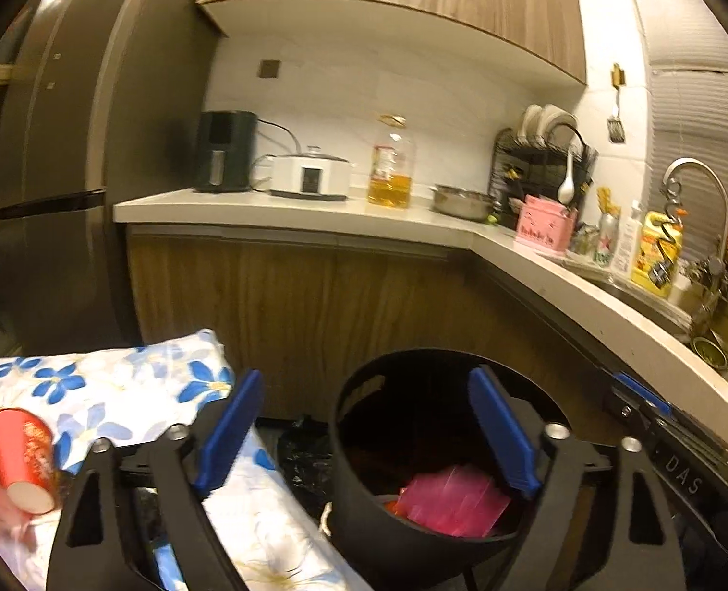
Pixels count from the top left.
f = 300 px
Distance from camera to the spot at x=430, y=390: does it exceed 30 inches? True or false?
false

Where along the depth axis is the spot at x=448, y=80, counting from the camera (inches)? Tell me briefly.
Looks like 40 inches.

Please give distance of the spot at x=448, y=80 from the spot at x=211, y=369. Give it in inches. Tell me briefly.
Just about 54 inches.

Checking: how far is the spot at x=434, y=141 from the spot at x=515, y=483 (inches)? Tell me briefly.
Just about 51 inches.

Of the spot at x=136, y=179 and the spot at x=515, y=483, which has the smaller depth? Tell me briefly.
the spot at x=515, y=483

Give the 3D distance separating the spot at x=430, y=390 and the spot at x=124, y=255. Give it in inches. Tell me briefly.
34 inches

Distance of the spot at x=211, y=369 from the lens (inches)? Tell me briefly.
13 inches from the camera.

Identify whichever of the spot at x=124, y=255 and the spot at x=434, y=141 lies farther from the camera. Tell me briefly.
Probably the spot at x=434, y=141.

